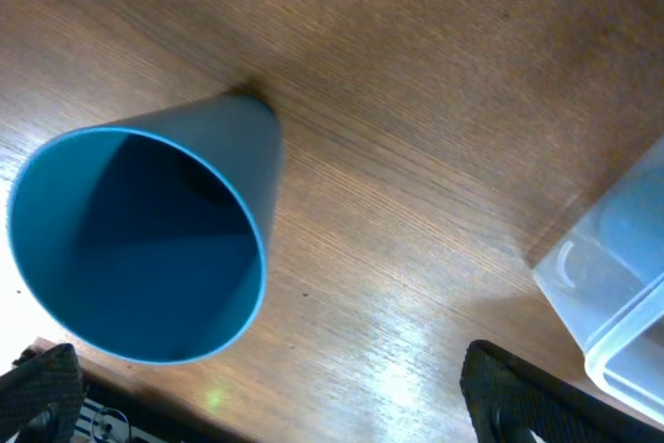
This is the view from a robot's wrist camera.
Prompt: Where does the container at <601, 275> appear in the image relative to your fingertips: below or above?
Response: Above.

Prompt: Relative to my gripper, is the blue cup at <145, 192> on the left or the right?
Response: Left.

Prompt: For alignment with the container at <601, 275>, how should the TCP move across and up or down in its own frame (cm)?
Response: Right: 19.4 centimeters, down: 5.9 centimeters.

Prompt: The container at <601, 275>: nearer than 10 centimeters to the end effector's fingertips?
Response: No.

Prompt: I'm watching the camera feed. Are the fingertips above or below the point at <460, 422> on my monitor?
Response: Above.

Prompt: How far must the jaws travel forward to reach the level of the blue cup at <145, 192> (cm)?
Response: About 14.5 centimeters.

